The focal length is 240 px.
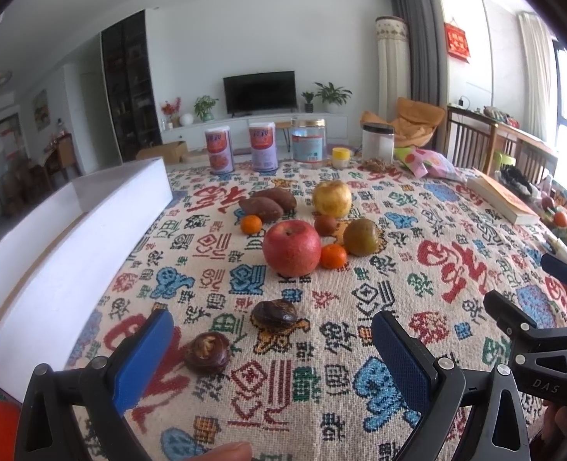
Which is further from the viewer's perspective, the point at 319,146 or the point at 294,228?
the point at 319,146

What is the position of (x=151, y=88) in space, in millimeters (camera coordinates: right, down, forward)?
(-1657, -1864, 2340)

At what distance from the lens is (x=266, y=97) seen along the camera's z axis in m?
2.591

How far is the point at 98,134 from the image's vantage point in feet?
9.993

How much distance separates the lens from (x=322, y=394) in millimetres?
158

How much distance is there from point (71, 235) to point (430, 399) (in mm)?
335

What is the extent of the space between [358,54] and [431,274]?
308.2 centimetres

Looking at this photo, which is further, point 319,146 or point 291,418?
point 319,146

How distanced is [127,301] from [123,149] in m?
3.531

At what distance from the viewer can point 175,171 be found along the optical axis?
653 mm

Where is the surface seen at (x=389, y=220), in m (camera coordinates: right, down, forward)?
(0.176, -0.018, 0.370)

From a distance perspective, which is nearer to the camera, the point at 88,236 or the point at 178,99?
the point at 88,236

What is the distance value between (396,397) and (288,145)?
2.786 metres

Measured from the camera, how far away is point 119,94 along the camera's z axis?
235.8 cm

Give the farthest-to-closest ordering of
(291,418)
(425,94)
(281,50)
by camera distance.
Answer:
(281,50) → (425,94) → (291,418)

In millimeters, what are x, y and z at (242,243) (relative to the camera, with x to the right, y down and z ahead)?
(-58, 19, 336)

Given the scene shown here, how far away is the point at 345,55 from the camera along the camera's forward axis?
228.1cm

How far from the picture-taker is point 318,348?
195 millimetres

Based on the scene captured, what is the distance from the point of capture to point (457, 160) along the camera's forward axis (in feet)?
5.957

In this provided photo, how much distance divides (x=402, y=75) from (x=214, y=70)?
224.1cm

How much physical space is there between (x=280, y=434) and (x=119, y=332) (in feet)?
0.660

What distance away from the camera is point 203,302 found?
0.813 feet

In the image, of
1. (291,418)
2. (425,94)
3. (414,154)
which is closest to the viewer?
(291,418)
